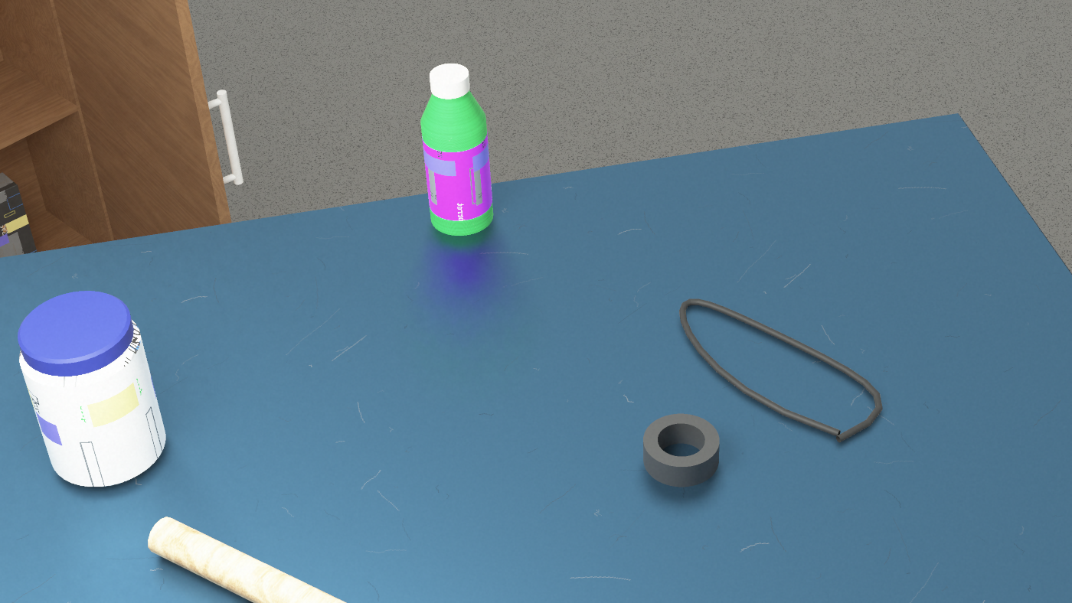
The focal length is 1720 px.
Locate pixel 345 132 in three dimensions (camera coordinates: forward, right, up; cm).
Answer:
(314.6, -34.8, 31.0)

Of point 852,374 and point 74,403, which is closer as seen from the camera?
point 74,403

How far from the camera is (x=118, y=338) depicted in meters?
1.118

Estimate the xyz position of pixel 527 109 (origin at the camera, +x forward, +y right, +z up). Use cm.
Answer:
(317.7, -1.5, 35.6)

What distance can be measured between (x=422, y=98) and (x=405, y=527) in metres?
2.155

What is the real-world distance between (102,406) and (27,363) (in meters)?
0.055

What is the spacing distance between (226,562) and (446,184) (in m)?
0.387

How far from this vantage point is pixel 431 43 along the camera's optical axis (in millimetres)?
3373

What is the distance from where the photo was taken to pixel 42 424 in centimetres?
115.0

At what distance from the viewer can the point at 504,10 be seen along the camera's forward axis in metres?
3.458

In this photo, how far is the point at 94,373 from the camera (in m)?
1.115

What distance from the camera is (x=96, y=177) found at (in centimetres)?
235.3

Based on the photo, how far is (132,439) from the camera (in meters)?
1.158

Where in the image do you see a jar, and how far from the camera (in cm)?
[91, 388], 111.6 cm

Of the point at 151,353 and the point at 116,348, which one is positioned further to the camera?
the point at 151,353

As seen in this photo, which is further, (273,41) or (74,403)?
(273,41)

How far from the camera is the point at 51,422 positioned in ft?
3.737

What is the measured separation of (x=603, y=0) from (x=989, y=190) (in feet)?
7.068
